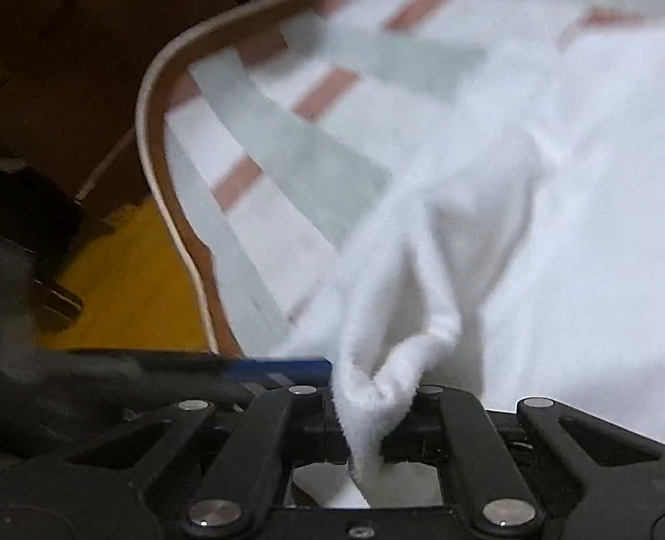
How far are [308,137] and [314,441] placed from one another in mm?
380

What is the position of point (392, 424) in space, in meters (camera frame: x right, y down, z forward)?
(0.012, 0.032, 0.098)

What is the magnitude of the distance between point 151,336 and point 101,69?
35.6 cm

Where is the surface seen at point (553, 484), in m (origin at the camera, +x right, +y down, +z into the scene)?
(0.035, 0.035, 0.070)

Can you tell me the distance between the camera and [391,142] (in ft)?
1.192

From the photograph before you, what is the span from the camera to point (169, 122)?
562mm

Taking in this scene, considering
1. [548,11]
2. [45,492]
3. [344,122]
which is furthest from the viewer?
[344,122]

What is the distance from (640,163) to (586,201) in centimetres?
3.7

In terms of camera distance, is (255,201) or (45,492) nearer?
(45,492)

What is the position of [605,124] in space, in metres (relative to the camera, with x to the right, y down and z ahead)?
(0.150, -0.080, 0.239)

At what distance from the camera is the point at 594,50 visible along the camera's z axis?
0.845ft

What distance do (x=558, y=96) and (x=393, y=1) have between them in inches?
13.14

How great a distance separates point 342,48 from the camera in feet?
1.699

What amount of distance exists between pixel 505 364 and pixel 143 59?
0.572m

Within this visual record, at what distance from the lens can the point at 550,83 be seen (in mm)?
275

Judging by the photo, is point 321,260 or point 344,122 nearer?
point 321,260

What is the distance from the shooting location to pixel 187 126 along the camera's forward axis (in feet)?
1.848

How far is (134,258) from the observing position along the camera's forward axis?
578mm

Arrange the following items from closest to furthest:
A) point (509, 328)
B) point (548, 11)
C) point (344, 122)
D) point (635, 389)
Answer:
point (635, 389)
point (509, 328)
point (548, 11)
point (344, 122)

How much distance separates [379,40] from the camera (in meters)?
0.477

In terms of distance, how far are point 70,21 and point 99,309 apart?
0.364 metres

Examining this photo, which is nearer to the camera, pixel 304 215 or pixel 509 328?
pixel 509 328

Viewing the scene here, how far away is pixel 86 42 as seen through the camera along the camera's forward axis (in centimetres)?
52.7
